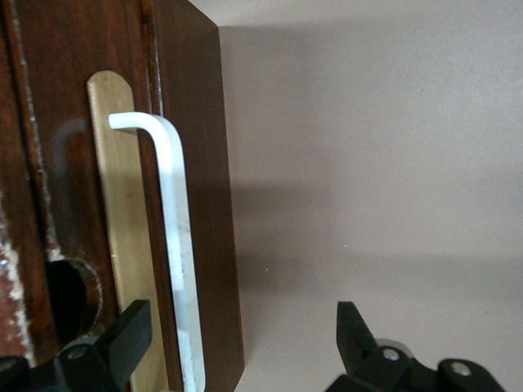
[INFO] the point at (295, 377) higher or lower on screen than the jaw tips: Lower.
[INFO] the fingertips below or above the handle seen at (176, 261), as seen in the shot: Below.
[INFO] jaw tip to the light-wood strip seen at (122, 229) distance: 0.08 meters.
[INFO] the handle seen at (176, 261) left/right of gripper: Left.
